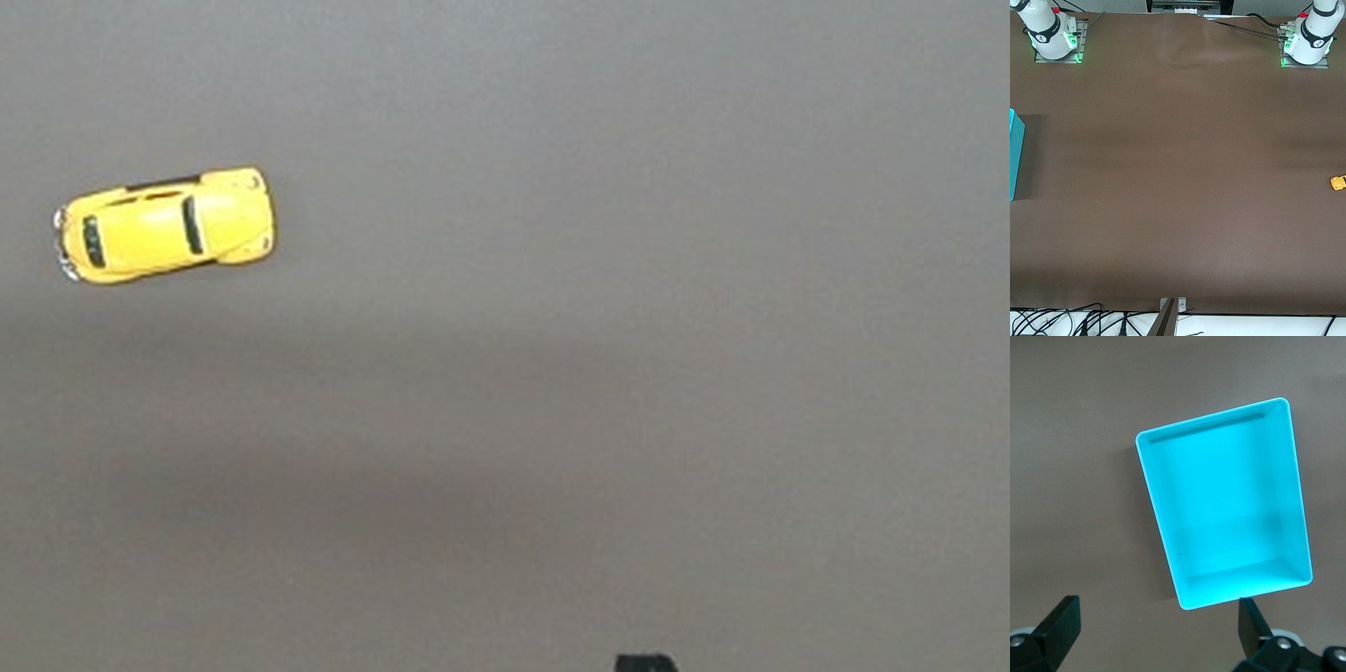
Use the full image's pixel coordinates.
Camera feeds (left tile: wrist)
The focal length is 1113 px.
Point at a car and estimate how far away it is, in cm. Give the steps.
Location: (161, 224)
Opposite edges: (57, 244), (272, 210)
Size in the image = sqrt((272 - 57)**2 + (244 - 210)**2) = 218 px
Physical size ~ 10.7 cm
Distance from the camera = focal length * physical size / size in the image = 1113 * 10.7 / 218 = 54.6 cm
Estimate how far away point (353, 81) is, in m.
0.562
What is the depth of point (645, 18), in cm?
55.9
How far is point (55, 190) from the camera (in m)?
0.568
